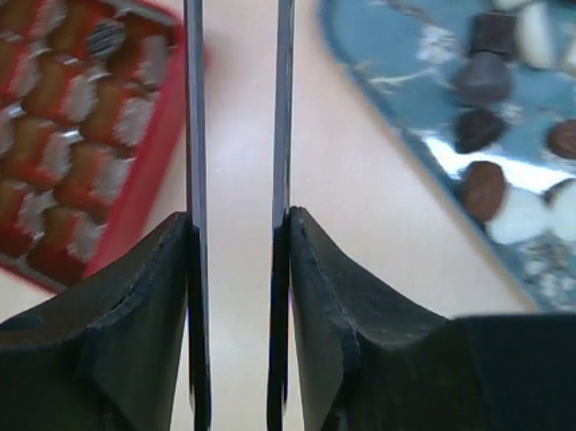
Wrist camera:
Suppose the image is mirrored so that its left and right trade places. Is the blue flowered tray at (x=394, y=22) then on the right or left side?
Left
A vertical line starts at the photo's centre and slides sideways. To reach a side edge without ever crossing the red gridded box at (x=22, y=126), which way should it slide, right or left?
Right
